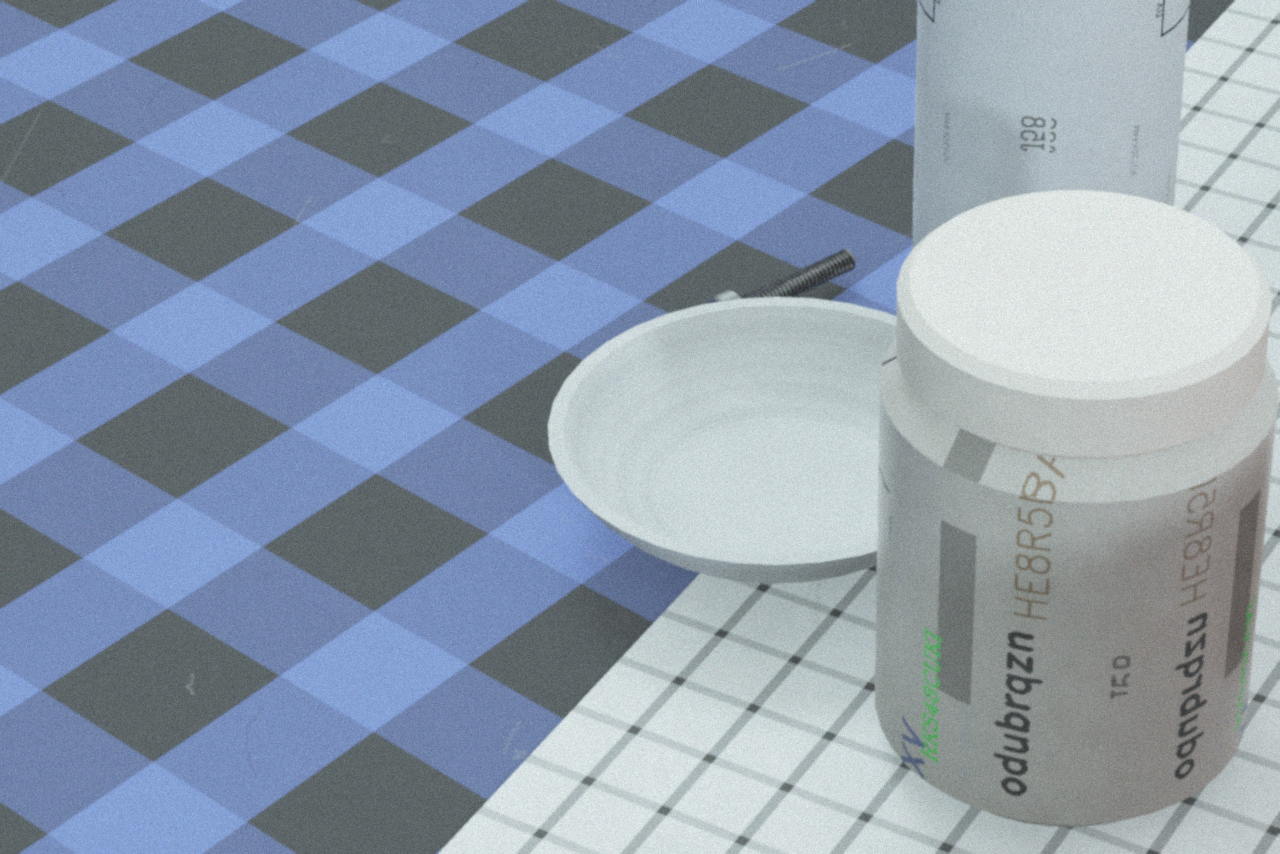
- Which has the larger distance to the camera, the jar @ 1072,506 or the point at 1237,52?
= point at 1237,52
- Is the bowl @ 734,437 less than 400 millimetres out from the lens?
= no
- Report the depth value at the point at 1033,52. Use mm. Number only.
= 624
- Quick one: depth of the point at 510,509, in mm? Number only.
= 649
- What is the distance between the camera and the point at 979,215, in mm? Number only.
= 554
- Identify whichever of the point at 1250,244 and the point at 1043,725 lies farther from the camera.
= point at 1250,244
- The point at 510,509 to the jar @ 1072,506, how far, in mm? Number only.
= 157
